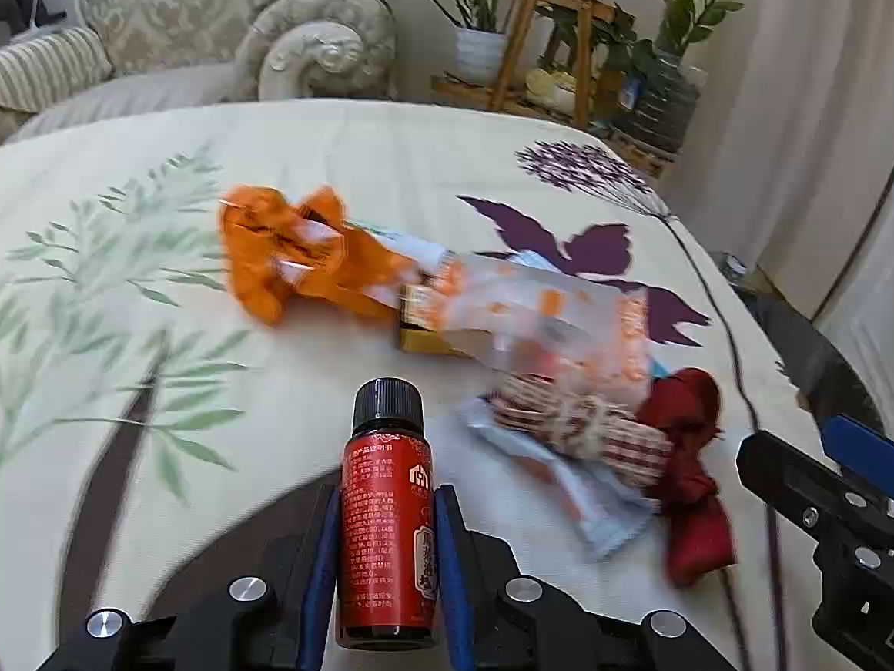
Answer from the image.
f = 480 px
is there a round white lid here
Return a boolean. false
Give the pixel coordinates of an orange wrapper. (303, 256)
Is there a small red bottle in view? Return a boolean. true
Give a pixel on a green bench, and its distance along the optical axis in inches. No green bench in view, so I can't say.
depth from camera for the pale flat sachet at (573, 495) 5.0 in
